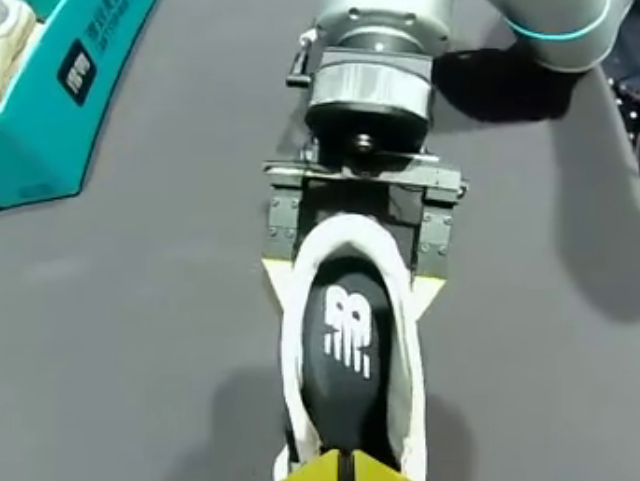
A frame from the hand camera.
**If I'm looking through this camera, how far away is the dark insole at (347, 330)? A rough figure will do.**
25 centimeters.

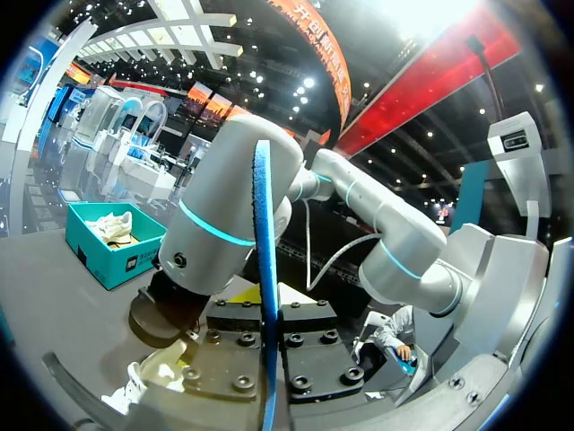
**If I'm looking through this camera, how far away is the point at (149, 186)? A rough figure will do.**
366 centimeters.

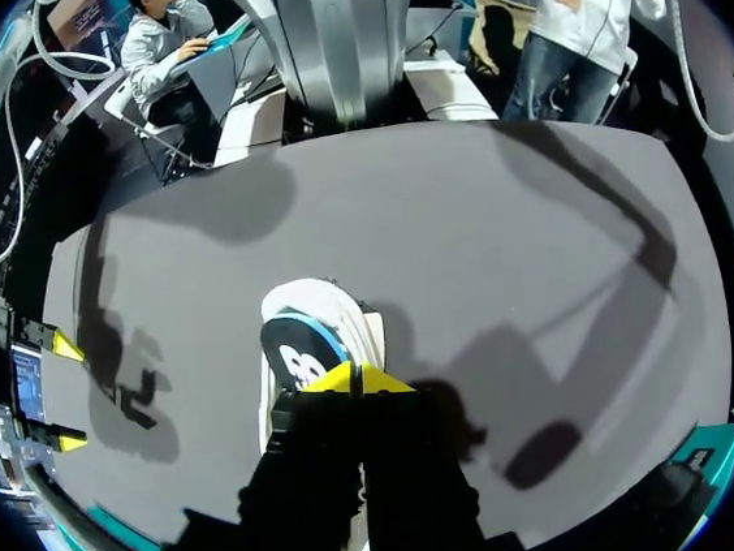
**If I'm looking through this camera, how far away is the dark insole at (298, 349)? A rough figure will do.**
15 centimeters.

